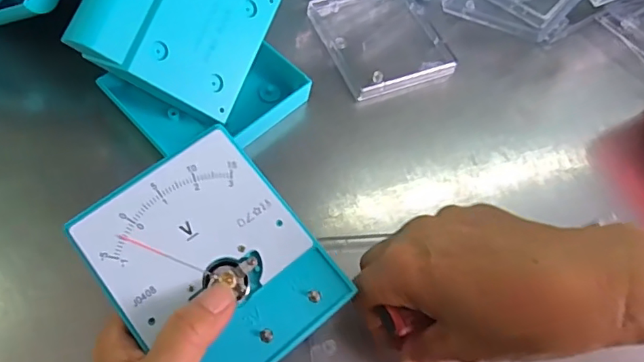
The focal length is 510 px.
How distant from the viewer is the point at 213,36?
0.328 metres

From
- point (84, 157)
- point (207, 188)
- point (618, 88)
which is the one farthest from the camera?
point (618, 88)

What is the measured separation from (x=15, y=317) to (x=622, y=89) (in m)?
0.457

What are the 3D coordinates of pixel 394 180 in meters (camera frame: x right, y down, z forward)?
(0.047, -0.001, 0.359)

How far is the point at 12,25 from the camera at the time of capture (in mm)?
372

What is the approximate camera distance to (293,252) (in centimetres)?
25.7

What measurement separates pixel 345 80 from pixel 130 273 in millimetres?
227

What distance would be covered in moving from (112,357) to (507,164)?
0.283m

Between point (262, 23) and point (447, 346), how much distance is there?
9.13 inches

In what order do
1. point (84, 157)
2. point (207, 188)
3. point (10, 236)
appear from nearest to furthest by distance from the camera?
point (207, 188) < point (10, 236) < point (84, 157)

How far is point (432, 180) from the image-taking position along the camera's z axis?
0.362m

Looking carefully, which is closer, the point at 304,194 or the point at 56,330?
the point at 56,330

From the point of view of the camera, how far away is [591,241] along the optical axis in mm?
227

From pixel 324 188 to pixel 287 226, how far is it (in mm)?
98

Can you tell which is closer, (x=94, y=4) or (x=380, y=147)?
(x=94, y=4)

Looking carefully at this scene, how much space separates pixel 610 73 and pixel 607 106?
38 mm

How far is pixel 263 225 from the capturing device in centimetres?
25.8

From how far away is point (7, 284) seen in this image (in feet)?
0.923

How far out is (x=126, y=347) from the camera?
0.223 m

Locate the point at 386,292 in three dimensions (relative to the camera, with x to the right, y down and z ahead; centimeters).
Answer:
(2.9, 5.2, 25.2)

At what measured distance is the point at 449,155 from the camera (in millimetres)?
373

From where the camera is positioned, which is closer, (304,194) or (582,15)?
(304,194)

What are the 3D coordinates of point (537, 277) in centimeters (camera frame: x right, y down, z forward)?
(8.3, 3.8, 21.9)
